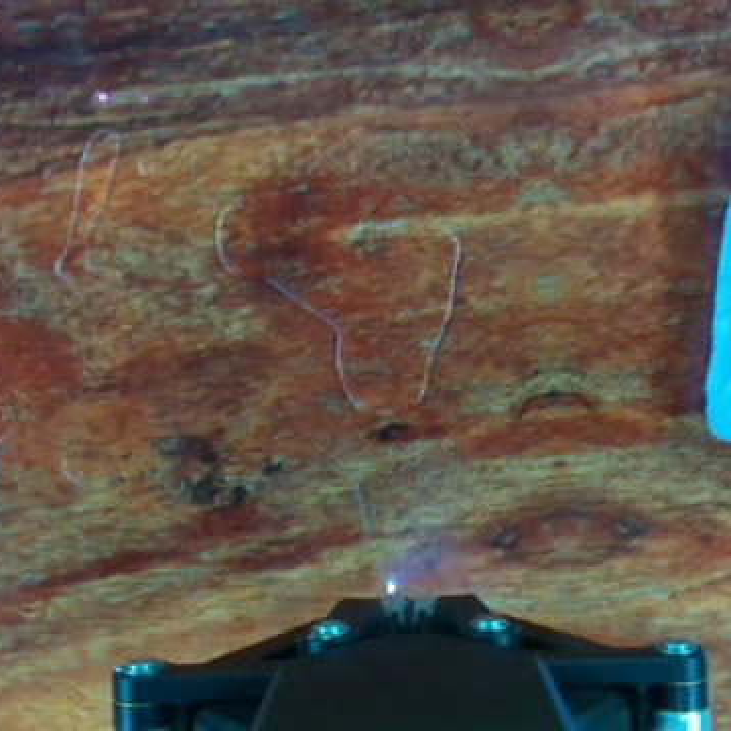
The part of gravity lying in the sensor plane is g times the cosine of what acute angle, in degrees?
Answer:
86°
